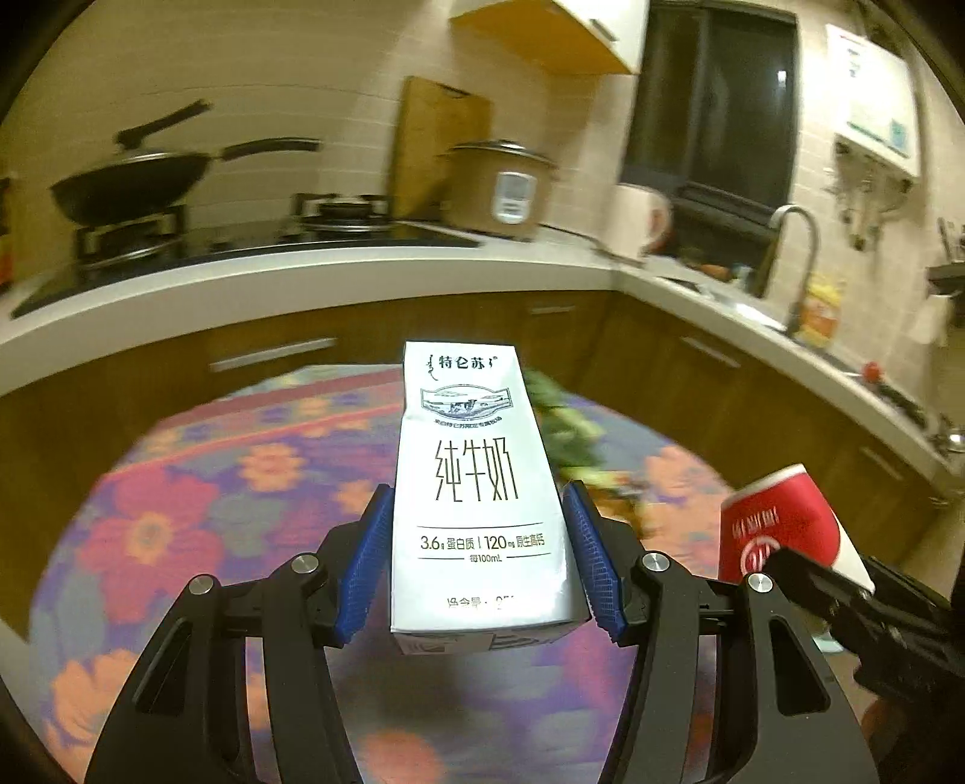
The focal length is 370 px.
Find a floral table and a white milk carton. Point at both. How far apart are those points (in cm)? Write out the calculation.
Floral table: pixel (199, 519), depth ≈ 19.1 cm
White milk carton: pixel (477, 483), depth ≈ 12.0 cm
Gap across the image ≈ 20.1 cm
Depth gap = 19.1 − 12.0 = 7.1 cm
Straight-line distance = √(gap across the image² + depth gap²) = √(20.1² + 7.1²) = 21.3 cm
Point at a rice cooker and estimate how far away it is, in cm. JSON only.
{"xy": [501, 187], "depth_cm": 74.5}
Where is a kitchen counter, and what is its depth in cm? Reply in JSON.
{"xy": [302, 284], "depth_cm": 34.3}
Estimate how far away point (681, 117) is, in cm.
102.6
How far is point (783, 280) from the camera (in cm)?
90.1
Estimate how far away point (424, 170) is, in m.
0.885
